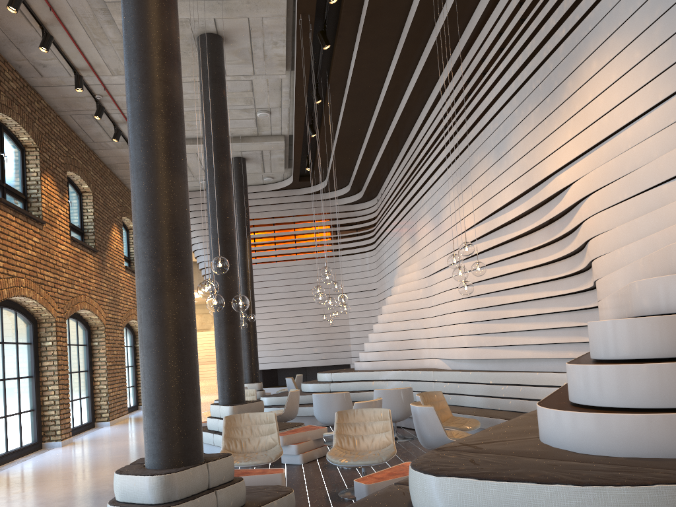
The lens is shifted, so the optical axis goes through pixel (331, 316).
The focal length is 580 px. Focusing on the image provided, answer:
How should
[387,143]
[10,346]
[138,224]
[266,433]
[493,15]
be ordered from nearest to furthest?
1. [138,224]
2. [266,433]
3. [493,15]
4. [10,346]
5. [387,143]

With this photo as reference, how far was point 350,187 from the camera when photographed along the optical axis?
15397 mm

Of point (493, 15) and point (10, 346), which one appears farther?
point (10, 346)

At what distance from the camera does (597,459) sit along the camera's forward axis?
2179 mm

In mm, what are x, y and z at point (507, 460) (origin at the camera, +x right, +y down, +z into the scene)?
(685, 560, 2263)

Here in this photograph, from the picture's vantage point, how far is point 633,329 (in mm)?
2391

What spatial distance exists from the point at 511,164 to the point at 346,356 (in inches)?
408

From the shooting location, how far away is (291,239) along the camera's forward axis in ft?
54.2

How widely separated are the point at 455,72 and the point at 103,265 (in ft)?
29.0

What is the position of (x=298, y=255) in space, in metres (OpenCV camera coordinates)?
(-0.92, -1.74, 16.48)

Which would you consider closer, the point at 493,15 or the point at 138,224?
the point at 138,224

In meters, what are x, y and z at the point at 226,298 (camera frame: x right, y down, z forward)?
(-1.47, -0.26, 8.13)

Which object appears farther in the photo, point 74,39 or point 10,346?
point 10,346

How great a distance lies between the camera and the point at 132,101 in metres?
3.82

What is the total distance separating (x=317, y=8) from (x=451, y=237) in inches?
147

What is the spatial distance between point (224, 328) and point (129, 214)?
928 centimetres

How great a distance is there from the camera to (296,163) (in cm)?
1425

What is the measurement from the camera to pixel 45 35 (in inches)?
317

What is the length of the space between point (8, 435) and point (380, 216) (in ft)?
32.2

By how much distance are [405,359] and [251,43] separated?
5846 millimetres

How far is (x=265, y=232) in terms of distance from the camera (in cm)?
1689

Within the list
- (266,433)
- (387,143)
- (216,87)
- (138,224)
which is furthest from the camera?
(387,143)

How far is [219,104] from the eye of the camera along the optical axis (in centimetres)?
830
